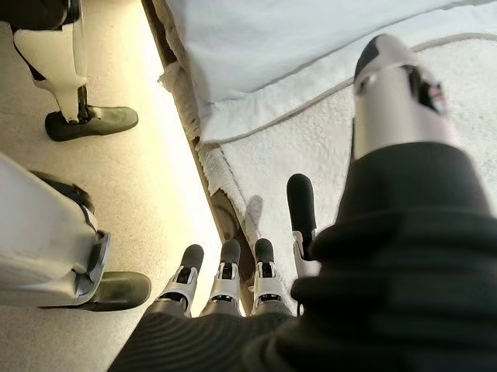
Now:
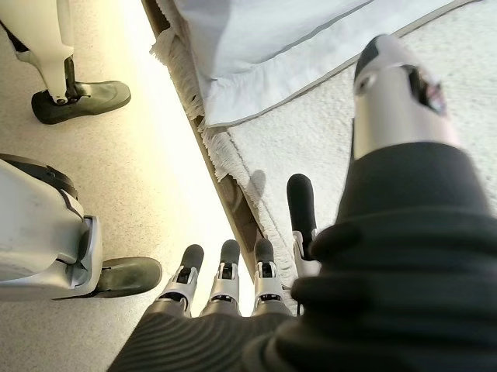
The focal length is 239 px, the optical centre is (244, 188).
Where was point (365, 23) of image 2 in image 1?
[338, 62]
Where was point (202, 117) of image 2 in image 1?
[199, 137]
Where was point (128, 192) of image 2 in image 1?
[126, 207]
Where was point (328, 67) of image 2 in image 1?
[309, 97]
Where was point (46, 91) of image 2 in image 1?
[60, 112]
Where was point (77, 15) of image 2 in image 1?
[96, 48]
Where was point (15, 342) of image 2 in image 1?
out of view
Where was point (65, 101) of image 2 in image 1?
[77, 121]
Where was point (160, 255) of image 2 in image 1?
[151, 270]
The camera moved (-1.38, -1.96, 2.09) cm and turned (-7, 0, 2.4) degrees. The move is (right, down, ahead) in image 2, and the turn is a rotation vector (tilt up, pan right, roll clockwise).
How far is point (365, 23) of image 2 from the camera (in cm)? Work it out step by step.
In image 1: (338, 62)
Lens distortion: small
Without the rotation = (338, 62) rotated by (7, 0, -2.4) degrees = (339, 18)
Disparity in x = 339 - 365 = -26 px
Pixels from centre = 339 - 244 = 95 px
Depth = (focal length × move right - pixels from centre × move ahead) / disparity = (239 × (-1.38) - 95 × 2.09) / (-26) = (-329.82 - 198.55) / (-26) = -528.37 / (-26) = 20.3 cm
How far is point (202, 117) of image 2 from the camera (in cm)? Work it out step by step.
In image 1: (199, 137)
Lens distortion: small
Without the rotation = (199, 137) rotated by (7, 0, -2.4) degrees = (195, 108)
Disparity in y = 108 - 117 = -9 px, too small to triangulate
Estimated depth ≈ 33.6 cm
